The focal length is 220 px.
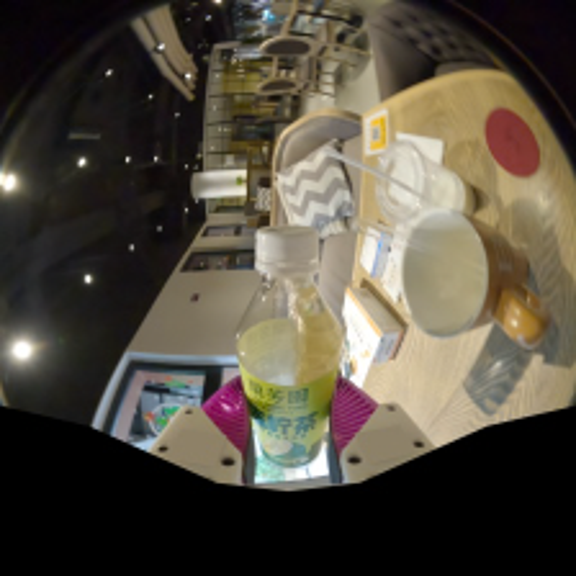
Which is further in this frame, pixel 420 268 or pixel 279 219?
pixel 279 219

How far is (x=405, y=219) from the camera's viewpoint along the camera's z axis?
188mm

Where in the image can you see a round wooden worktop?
(464,117)

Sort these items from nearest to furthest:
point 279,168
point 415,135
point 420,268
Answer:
1. point 420,268
2. point 415,135
3. point 279,168

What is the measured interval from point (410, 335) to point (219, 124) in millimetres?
6383

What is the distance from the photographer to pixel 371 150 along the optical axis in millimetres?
398

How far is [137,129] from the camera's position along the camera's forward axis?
90.72 inches

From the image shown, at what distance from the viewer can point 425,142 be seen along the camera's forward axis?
0.767 ft

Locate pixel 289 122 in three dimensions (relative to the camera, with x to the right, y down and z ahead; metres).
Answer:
(-0.003, -4.125, 4.509)

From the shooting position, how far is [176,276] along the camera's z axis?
3.39 metres

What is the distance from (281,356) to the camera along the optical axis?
0.09 metres

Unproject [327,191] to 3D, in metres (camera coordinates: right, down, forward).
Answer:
(0.187, -0.462, 1.013)

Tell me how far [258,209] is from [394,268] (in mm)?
3742

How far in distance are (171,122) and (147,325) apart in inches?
168.23

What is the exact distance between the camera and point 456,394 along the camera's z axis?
8.08 inches

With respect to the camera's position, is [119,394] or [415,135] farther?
[119,394]

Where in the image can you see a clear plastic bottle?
(286, 348)

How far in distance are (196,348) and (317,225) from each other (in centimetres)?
168.1

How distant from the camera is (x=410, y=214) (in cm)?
18.0
